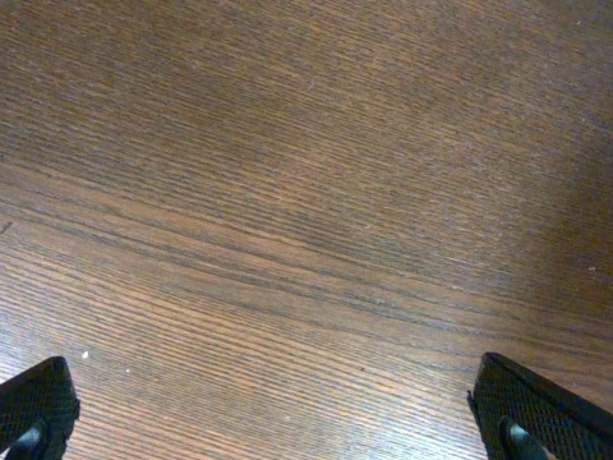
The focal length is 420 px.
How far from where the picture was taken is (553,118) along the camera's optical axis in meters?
0.178

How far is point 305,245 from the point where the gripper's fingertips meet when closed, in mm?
78

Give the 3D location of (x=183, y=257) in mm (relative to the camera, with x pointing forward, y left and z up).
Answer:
(163, 49, -11)

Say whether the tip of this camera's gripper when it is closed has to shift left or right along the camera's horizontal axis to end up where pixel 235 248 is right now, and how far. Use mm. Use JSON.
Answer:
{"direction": "left", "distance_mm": 21}

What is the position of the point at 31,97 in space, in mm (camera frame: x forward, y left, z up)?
(156, 109, 52)

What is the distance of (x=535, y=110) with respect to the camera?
0.178 m

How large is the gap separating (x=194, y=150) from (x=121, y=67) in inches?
1.72

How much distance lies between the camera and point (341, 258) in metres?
0.169

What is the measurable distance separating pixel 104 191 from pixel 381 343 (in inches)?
5.00

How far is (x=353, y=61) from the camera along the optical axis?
0.555ft

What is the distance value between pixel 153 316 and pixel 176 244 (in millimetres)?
30

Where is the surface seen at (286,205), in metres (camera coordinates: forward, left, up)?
(0.167, 0.008, 0.010)

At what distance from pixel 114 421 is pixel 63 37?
6.06 inches

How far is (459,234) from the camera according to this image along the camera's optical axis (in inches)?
6.87

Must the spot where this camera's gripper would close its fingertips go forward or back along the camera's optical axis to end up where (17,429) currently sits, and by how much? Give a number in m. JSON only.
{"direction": "back", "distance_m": 0.024}

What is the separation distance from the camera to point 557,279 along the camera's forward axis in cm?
17.9

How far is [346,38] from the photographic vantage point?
0.169 metres

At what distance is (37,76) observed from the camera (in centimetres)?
15.6

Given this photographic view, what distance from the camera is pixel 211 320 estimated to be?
16.4 centimetres

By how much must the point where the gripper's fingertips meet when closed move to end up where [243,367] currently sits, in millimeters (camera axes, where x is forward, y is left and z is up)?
(71, 18, -21)

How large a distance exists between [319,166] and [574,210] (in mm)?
108

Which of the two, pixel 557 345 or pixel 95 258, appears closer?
pixel 95 258

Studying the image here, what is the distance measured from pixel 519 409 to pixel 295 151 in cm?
11.7
